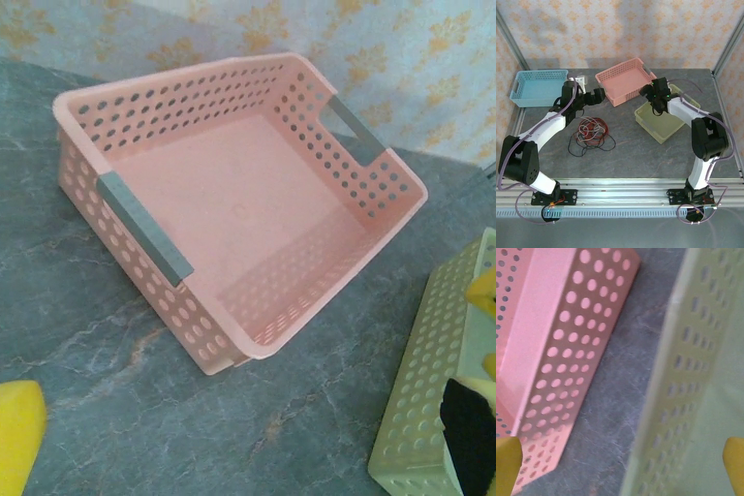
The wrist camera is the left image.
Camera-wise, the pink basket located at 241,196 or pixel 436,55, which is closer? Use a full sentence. Between the pink basket located at 241,196 and pixel 436,55, the one more in the foreground is the pink basket located at 241,196.
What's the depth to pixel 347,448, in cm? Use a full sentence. Measured from the camera, pixel 347,448 is 31.8 centimetres away.
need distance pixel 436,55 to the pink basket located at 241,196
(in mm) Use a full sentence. The distance separating pixel 436,55 and the pink basket located at 241,196 is roughly 309 millimetres.
